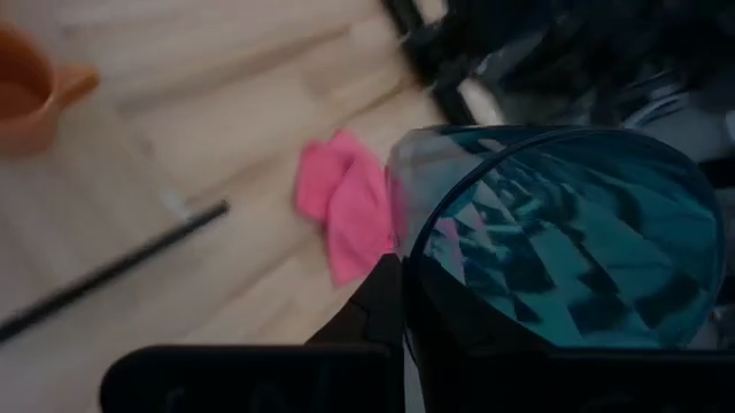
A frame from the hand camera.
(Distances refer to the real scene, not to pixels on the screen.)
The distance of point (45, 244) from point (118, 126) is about 0.13 m.
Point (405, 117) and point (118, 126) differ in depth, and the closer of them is point (118, 126).
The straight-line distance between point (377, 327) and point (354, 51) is 0.66 m.
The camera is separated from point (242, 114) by 0.52 m.
